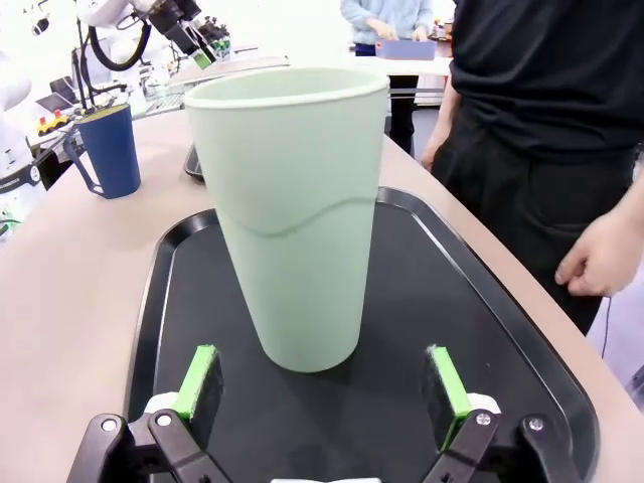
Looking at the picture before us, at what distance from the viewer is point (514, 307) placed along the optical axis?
9.45 inches

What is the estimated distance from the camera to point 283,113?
113 mm

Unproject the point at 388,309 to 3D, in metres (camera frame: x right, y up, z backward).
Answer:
(0.048, -0.043, -0.262)

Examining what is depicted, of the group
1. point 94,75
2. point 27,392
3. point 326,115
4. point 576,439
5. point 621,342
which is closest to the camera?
point 326,115

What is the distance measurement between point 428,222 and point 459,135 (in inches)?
9.61

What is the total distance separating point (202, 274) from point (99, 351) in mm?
111

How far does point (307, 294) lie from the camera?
17.2 cm

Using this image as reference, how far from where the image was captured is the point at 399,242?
1.077 ft

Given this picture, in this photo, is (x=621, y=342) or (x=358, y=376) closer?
(x=358, y=376)

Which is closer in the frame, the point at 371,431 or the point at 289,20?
the point at 371,431

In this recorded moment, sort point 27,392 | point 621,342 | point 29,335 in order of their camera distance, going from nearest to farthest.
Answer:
point 27,392 < point 29,335 < point 621,342

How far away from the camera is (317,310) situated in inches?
7.14

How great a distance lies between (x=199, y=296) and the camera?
11.05 inches

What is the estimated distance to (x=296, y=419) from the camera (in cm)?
19.3

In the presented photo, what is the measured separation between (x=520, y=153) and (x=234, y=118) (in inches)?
16.03

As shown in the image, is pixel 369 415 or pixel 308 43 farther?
pixel 308 43

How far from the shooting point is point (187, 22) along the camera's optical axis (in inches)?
22.26

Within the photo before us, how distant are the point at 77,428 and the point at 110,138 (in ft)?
1.149

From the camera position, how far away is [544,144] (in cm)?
35.7

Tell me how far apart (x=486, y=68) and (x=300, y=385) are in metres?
0.416

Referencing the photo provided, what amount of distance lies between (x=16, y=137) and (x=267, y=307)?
2.633 feet

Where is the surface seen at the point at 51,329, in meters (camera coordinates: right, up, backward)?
(-0.241, -0.071, -0.255)

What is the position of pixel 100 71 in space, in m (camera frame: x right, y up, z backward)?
(-1.536, 1.228, -1.971)
